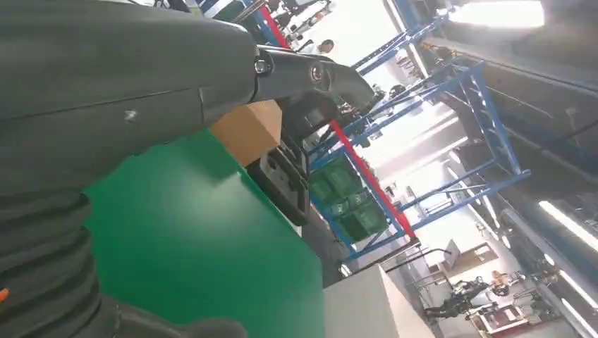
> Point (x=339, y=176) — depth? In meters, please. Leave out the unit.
2.60
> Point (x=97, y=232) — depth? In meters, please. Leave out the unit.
0.33
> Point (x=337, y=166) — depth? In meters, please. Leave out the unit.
2.59
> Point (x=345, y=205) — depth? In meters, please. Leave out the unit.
2.69
